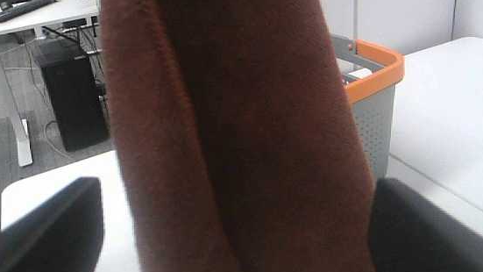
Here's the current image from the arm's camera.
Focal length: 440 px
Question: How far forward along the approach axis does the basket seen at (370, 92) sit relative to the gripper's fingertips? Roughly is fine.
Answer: Approx. 12 inches

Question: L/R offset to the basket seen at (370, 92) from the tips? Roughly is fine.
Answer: Right 6 inches

